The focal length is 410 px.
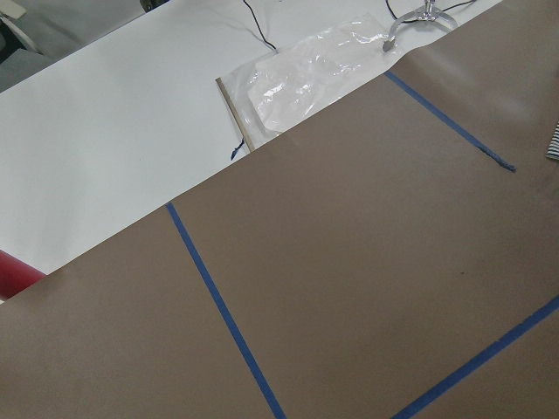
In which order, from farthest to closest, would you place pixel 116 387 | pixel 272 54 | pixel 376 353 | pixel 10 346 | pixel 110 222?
pixel 272 54, pixel 110 222, pixel 10 346, pixel 116 387, pixel 376 353

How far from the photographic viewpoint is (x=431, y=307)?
45.4 cm

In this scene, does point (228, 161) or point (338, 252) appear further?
point (228, 161)

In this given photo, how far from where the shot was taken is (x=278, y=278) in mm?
508

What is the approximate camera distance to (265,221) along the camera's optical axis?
554 millimetres

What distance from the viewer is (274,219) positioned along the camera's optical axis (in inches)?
21.75

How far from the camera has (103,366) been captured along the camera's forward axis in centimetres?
49.5

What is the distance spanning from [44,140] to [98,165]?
0.179 metres

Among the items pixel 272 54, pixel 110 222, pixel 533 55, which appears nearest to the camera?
pixel 533 55

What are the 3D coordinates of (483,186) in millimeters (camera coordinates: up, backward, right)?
(33, -516, 259)

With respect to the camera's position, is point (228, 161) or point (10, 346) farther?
point (228, 161)

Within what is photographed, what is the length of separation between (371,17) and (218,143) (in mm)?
433

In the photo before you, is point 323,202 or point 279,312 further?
point 323,202

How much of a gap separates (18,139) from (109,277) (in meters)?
0.565

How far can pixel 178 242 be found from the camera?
56.4cm

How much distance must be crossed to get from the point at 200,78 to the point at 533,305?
0.758 metres

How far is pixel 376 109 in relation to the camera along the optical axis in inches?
24.19

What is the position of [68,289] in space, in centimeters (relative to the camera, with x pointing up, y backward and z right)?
(-10.7, -56.0, -29.2)

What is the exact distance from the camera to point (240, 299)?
0.504m

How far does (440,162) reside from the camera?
54.6cm

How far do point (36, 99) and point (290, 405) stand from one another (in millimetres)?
944

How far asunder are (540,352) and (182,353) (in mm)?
388

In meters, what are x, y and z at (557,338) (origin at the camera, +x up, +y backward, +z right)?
(-0.129, -0.413, 0.284)
